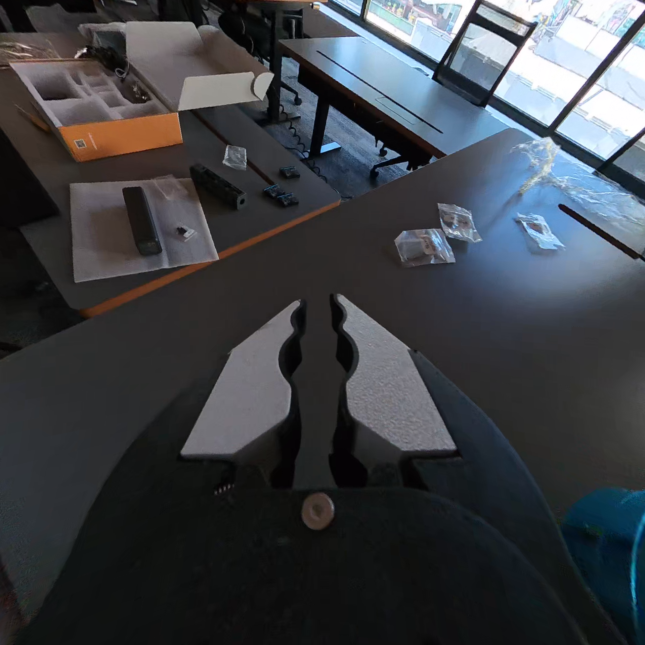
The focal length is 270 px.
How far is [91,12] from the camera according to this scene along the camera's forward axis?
129.2 cm

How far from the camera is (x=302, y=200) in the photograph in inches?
32.27

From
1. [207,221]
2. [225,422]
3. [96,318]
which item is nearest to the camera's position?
[225,422]

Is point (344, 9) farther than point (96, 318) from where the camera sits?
Yes

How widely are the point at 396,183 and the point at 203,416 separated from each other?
0.330 m

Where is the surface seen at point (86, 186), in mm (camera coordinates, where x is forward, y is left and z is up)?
(664, 580, 334)

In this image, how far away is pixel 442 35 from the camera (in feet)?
8.970

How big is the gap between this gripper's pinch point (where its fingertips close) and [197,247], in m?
0.595

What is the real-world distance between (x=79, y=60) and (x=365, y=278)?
117.9cm

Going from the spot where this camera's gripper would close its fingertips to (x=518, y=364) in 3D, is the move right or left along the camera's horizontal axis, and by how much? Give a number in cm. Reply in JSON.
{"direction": "right", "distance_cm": 16.1}

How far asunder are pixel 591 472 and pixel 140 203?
830mm

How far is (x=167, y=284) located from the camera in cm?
19.3

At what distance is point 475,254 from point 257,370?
0.278m

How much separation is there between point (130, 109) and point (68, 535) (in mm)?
1023

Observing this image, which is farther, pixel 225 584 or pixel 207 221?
pixel 207 221

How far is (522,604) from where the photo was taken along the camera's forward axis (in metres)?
0.040

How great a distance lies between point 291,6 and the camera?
5.815 ft

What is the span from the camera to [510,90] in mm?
2596

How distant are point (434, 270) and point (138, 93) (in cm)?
105.0

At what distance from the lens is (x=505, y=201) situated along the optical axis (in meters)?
0.349

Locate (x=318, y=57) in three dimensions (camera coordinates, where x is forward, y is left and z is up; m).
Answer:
(1.489, 0.021, 1.456)

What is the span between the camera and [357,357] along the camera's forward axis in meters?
0.093

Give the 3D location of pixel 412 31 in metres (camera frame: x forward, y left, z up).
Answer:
(2.885, -0.954, 3.103)

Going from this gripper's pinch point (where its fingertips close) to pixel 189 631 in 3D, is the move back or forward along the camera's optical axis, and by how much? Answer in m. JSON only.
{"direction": "back", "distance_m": 0.115}

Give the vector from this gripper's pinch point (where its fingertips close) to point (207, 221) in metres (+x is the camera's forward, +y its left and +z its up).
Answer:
(0.540, 0.292, 0.245)

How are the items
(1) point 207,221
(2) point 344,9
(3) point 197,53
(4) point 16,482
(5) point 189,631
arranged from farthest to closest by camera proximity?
(2) point 344,9 → (3) point 197,53 → (1) point 207,221 → (4) point 16,482 → (5) point 189,631

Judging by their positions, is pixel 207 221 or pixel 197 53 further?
pixel 197 53
